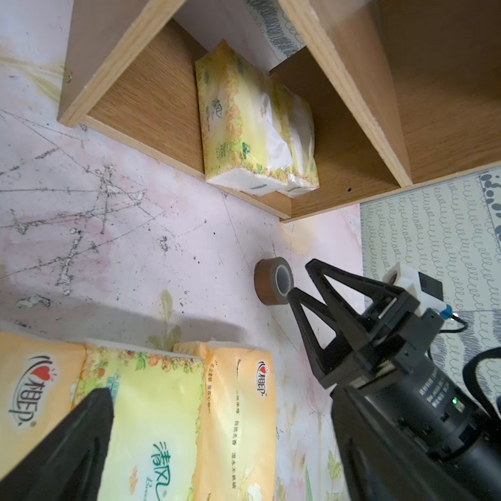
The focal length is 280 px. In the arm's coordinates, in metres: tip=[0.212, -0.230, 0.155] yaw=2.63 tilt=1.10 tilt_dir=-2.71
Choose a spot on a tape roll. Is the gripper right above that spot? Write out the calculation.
Tape roll: at (274, 279)
Where the gripper would land: (102, 384)
Gap right in the image ≈ 0.216 m
Gap up in the image ≈ 0.091 m
Image right, in the arm's axes = (cos(yaw), sin(yaw)) = (cos(2.63), sin(2.63)) = (-0.872, 0.490)
Image up, in the arm's axes = (-sin(yaw), cos(yaw)) = (-0.490, -0.872)
Move = gap right × image right + gap up × image up = 0.216 × (-0.872, 0.490) + 0.091 × (-0.490, -0.872) = (-0.233, 0.026) m
Goal = tip + move = (0.212, -0.230) + (-0.233, 0.026) = (-0.021, -0.204) m
Distance to move = √((-0.233)² + 0.026²) = 0.234 m
Lined up (within 0.02 m)? 0.234 ≥ 0.02, so no
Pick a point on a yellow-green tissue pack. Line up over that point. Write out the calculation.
Yellow-green tissue pack: at (154, 381)
Where the gripper would land: (102, 384)
Gap right in the image ≈ 0.033 m
Gap up in the image ≈ -0.001 m
Image right, in the arm's axes = (cos(yaw), sin(yaw)) = (cos(2.63), sin(2.63)) = (-0.872, 0.490)
Image up, in the arm's axes = (-sin(yaw), cos(yaw)) = (-0.490, -0.872)
Move = gap right × image right + gap up × image up = 0.033 × (-0.872, 0.490) + (-0.001) × (-0.490, -0.872) = (-0.028, 0.017) m
Goal = tip + move = (0.212, -0.230) + (-0.028, 0.017) = (0.184, -0.213) m
Distance to move = √((-0.028)² + 0.017²) = 0.033 m
Lined up before moving (within 0.02 m)? 0.033 ≥ 0.02, so no
